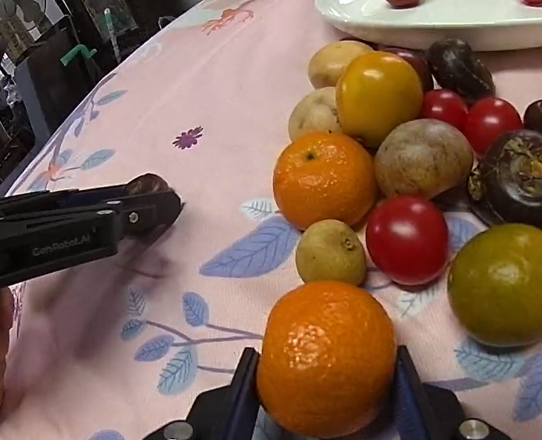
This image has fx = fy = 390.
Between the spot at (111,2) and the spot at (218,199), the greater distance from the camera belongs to the spot at (111,2).
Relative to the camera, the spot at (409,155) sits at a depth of 136mm.
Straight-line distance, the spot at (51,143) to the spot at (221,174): 354mm.
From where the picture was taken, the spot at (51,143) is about 455mm away.
